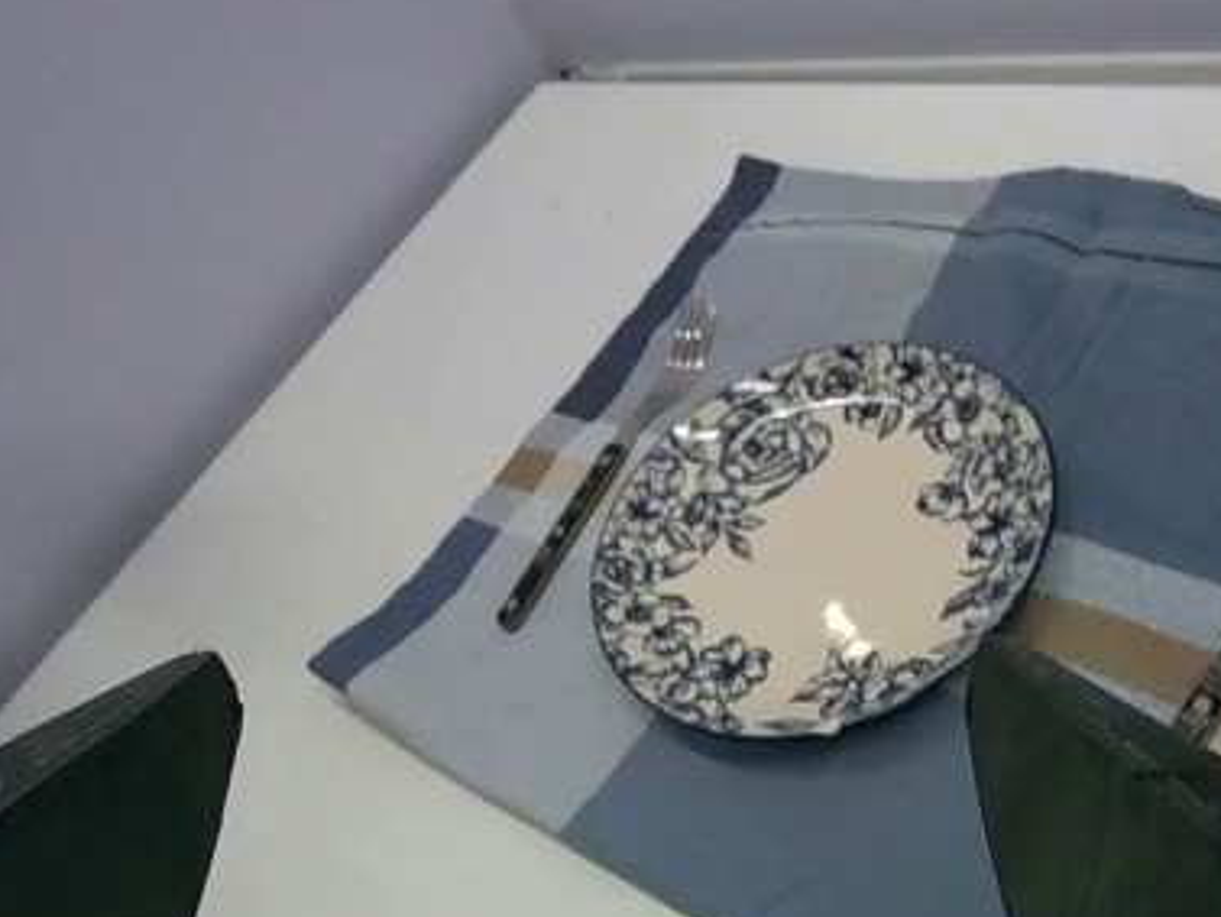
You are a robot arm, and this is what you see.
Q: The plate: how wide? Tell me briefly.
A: 213 mm
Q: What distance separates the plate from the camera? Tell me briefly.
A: 579 mm.
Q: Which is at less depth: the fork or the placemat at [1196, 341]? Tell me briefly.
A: The placemat is closer to the camera.
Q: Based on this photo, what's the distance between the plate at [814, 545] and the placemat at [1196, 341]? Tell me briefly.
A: Estimated: 188 mm.
